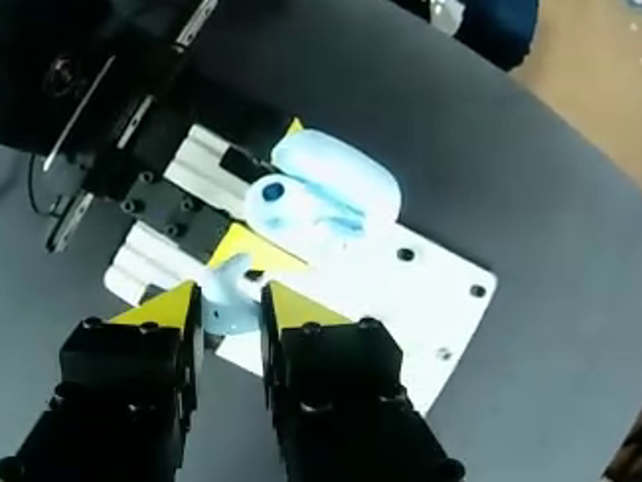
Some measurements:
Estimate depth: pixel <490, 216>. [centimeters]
It's 36.6 centimeters away.
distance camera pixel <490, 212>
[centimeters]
Pixel <490, 212> sits about 36.6 centimeters away.
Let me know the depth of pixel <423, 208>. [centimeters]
Roughly 35.4 centimeters.
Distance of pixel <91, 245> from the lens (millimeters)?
Maybe 306 millimeters.
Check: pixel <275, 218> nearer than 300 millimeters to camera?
Yes
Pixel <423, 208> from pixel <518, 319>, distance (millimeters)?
Looks like 154 millimeters.
